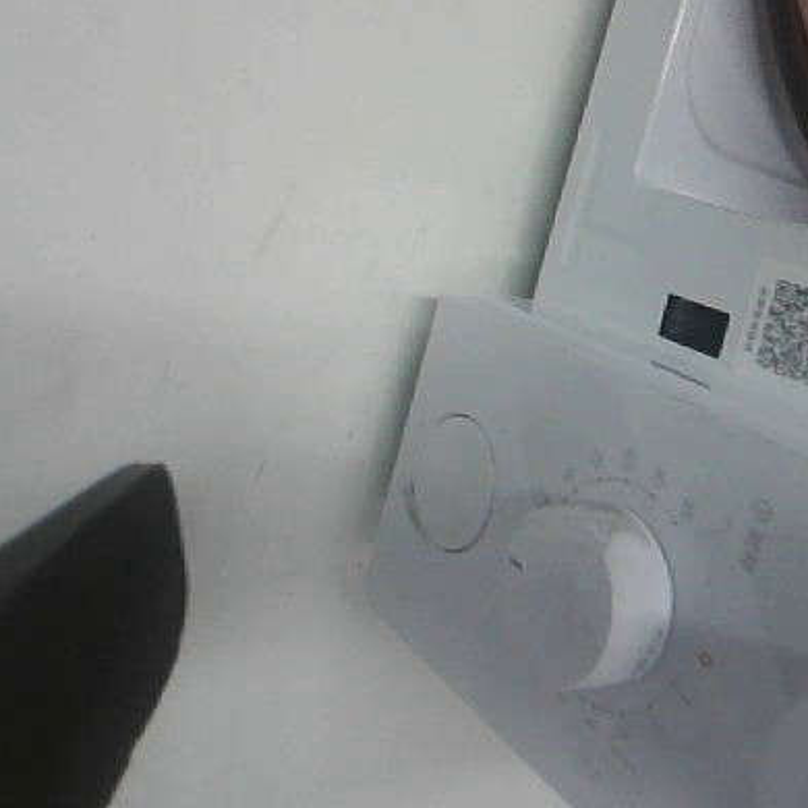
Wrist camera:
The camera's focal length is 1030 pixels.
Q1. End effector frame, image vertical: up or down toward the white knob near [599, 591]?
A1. Down.

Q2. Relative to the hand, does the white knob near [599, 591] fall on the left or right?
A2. Right.

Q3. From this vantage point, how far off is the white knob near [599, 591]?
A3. 21.2 cm.

